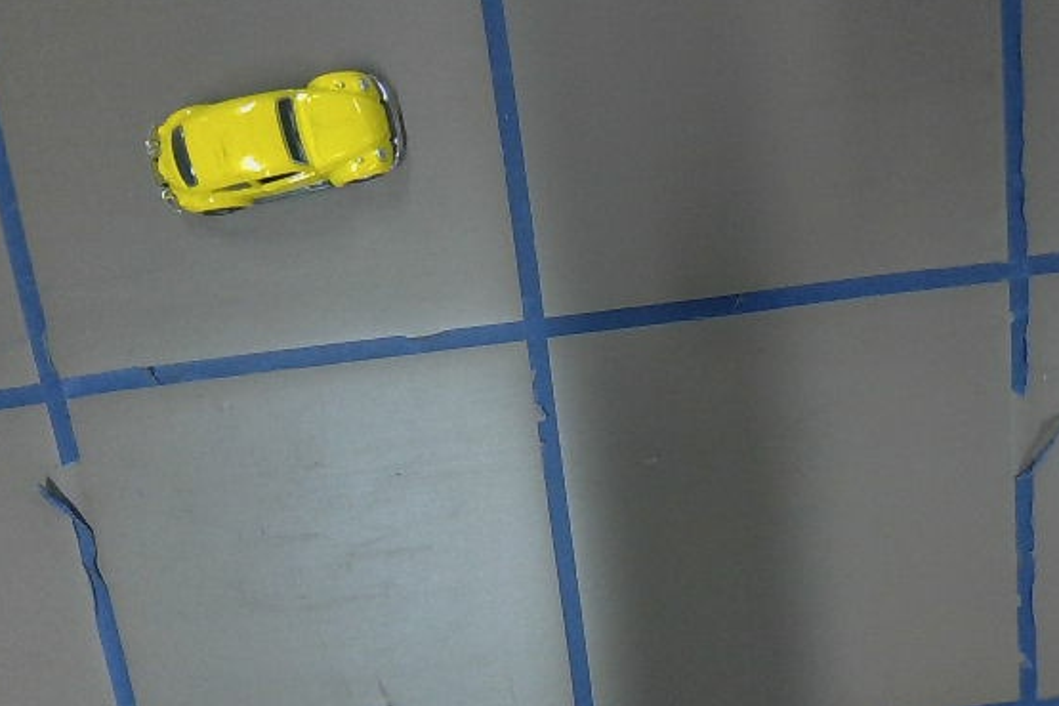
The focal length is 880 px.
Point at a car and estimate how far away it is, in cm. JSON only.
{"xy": [228, 157], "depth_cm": 39.1}
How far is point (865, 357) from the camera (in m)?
0.445
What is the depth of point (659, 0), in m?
0.409
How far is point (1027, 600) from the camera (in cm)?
47.3
